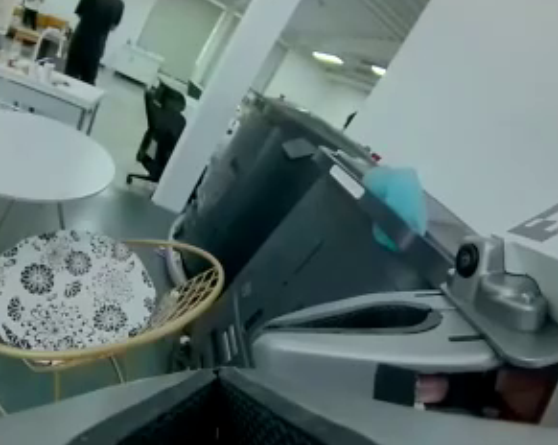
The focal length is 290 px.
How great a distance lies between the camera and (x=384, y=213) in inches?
19.64

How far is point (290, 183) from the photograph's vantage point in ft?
3.93

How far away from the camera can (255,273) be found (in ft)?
2.93

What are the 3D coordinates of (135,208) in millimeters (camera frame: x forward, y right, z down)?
(1890, -1018, -106)

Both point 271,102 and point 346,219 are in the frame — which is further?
point 271,102

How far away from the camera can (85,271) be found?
0.64m

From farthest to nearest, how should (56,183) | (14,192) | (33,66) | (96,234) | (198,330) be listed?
(33,66) → (198,330) → (96,234) → (56,183) → (14,192)

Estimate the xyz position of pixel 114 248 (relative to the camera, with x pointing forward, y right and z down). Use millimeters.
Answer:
(732, -464, 75)

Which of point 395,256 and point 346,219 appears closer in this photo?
point 395,256

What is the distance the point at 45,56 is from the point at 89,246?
5.568ft

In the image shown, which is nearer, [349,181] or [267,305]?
[349,181]

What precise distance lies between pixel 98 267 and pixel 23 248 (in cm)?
20.8

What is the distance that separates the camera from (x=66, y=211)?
4.838ft

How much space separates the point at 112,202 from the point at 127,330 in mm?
1553

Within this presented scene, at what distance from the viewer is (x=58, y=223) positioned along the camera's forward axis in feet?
4.51

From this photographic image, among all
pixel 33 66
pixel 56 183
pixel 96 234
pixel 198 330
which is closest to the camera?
pixel 56 183

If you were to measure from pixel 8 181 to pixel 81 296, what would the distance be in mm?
323

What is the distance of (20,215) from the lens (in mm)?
1220

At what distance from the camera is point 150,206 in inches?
78.59

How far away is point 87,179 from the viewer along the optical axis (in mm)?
649

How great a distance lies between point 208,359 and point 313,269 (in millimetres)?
551

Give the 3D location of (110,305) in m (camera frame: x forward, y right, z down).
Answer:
(0.592, -0.392, 0.201)

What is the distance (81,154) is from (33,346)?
1.895 ft
